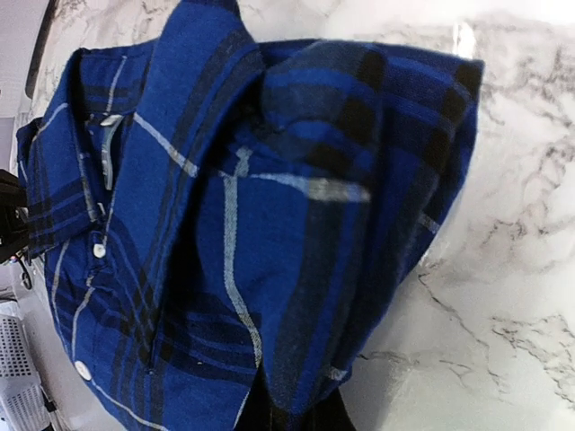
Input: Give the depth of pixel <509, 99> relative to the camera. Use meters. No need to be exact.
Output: 0.08 m
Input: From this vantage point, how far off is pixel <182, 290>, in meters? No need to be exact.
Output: 0.11 m
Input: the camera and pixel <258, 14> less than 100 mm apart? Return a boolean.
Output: False
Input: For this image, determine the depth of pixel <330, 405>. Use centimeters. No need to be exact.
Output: 6 cm
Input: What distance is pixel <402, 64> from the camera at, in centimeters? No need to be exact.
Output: 8 cm
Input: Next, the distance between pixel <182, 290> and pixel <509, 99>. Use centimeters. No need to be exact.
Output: 14 cm
